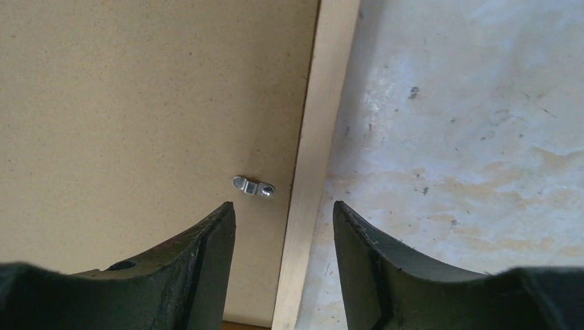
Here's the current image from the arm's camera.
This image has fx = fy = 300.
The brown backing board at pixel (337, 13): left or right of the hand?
right
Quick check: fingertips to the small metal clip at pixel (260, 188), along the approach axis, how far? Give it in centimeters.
1.7
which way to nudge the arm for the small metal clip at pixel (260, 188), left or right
left
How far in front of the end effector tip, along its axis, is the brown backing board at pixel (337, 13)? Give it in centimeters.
4.8
